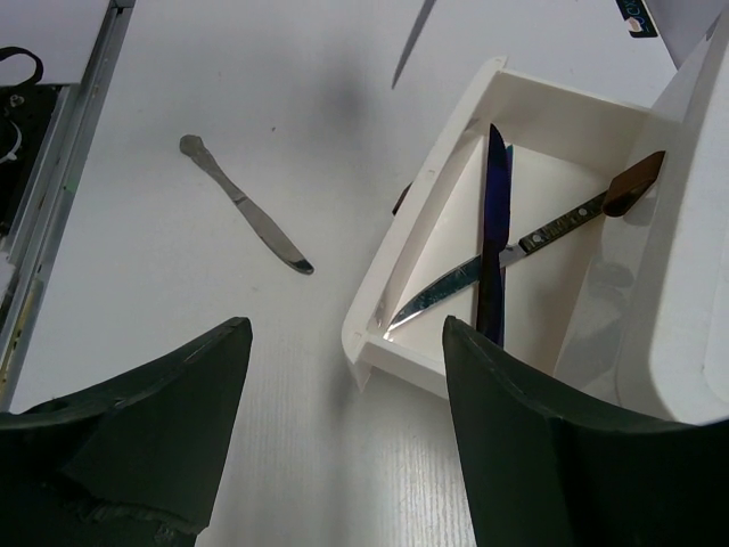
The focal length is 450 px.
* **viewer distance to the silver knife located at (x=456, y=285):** 13 in
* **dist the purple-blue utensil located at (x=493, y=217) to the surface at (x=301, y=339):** 8 in
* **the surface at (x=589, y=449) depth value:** 2 in
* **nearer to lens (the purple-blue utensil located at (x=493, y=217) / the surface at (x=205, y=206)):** the purple-blue utensil located at (x=493, y=217)
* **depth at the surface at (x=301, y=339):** 16 in
